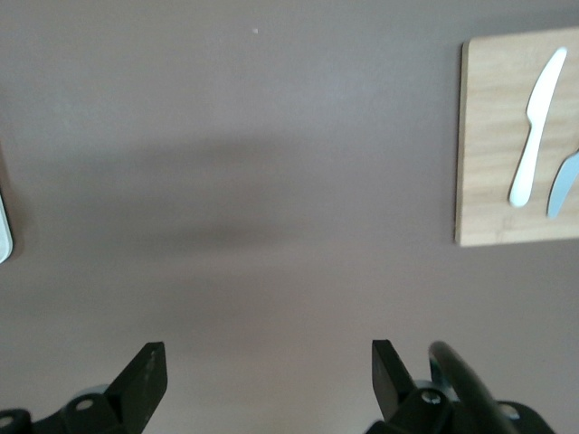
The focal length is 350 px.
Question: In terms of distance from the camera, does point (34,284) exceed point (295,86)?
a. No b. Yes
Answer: b

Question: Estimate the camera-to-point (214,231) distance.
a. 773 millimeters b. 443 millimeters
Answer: b

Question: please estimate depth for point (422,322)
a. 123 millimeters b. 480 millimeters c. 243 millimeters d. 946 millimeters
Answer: b

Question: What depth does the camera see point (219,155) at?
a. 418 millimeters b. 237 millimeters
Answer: a

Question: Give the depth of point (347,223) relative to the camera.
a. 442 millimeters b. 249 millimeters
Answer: a

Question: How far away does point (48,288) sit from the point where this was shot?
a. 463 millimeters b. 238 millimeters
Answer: a

